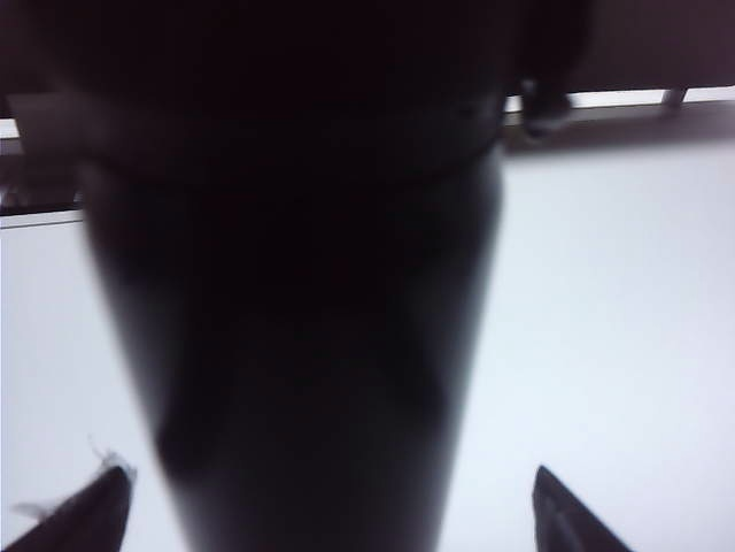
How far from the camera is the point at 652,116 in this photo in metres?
0.63

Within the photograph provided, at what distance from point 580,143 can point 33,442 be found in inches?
20.97

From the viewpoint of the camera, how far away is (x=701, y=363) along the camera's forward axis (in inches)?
11.54

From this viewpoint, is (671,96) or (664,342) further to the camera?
(671,96)

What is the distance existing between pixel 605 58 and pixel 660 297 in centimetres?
32.4

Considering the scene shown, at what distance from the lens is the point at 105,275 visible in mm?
336

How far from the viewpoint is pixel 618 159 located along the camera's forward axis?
1.715 feet

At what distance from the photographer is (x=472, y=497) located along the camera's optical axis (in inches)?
8.74

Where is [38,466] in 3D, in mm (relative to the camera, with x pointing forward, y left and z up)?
(225, 146, -81)

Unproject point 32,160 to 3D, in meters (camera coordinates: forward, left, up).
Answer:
(0.429, 0.282, 0.096)

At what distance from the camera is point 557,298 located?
337 mm

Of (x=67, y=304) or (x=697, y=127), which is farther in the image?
(x=697, y=127)

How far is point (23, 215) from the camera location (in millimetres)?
387

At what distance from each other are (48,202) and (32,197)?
18 millimetres

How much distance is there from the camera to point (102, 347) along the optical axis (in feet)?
0.93

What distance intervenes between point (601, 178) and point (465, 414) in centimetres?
32.3

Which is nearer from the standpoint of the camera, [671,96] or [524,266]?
[524,266]
